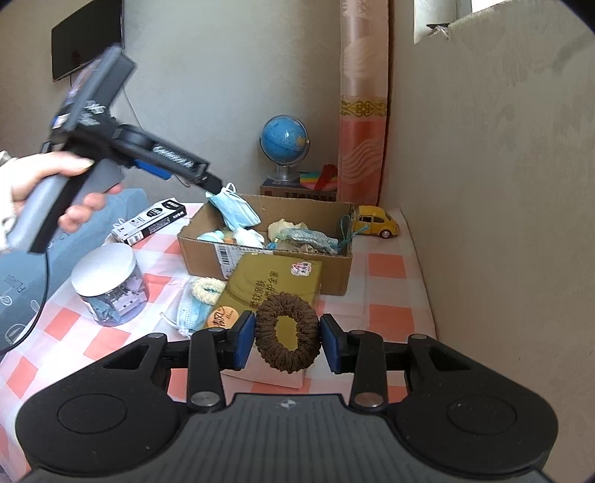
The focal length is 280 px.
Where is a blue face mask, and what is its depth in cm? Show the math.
Pixel: (238, 213)
Opposite edges: (222, 215), (244, 200)
Span in pixels = sqrt((244 - 222)^2 + (215 - 200)^2) = 27 px
Actual span ≈ 4.1 cm
Distance from the camera = focal length * actual span / span in pixels = 280 * 4.1 / 27 = 42.5 cm
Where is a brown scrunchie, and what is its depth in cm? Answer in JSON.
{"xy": [279, 357], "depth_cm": 12.6}
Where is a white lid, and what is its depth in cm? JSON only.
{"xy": [110, 263], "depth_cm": 29.9}
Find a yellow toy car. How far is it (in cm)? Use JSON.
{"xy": [372, 220], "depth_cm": 44.8}
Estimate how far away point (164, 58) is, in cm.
105.0
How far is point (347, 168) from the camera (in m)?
0.837
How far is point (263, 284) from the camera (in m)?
0.277
